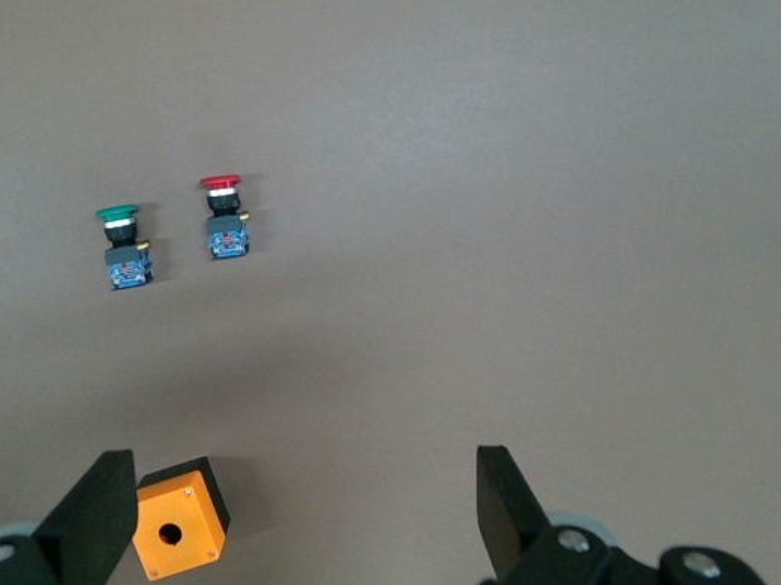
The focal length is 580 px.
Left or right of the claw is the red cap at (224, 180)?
left
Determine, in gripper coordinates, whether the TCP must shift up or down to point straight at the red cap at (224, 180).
up
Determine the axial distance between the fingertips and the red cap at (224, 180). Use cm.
39 centimeters
